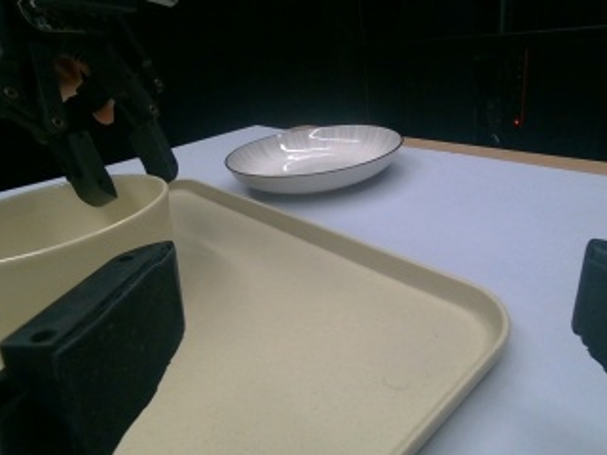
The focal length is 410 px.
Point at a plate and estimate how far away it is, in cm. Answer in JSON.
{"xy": [317, 154], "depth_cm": 48.1}
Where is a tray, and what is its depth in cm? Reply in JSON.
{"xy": [450, 332], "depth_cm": 19.3}
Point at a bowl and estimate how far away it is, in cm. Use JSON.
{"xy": [42, 236], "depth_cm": 26.6}
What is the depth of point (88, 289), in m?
0.067
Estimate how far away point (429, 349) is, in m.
0.185
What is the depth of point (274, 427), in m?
0.158
